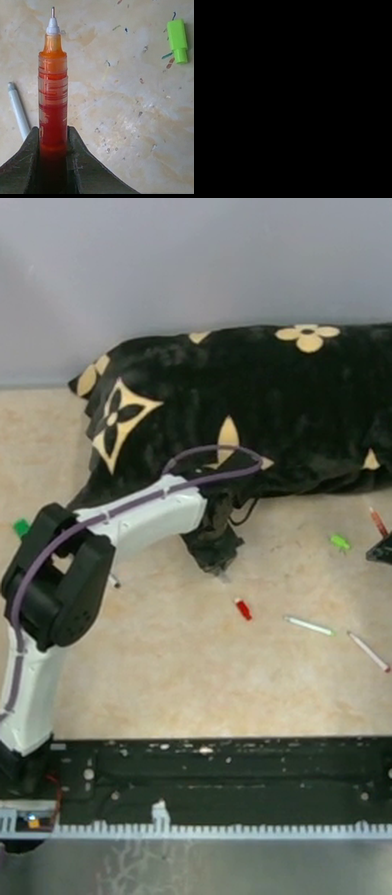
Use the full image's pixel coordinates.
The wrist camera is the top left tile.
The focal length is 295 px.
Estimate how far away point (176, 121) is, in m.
0.238
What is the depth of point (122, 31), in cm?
26.7
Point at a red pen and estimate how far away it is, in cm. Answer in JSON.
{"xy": [53, 85], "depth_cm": 9.3}
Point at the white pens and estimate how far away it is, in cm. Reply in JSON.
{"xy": [18, 106], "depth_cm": 30.2}
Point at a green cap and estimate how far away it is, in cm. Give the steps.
Pixel: (178, 41)
Endpoints: (175, 20), (180, 64)
Apparent size = sqrt((180 - 175)^2 + (64 - 20)^2) = 44 px
Actual size: about 3.6 cm
Distance from the camera = focal length * actual size / apparent size = 295 * 3.6 / 44 = 24.1 cm
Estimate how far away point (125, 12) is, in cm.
26.7
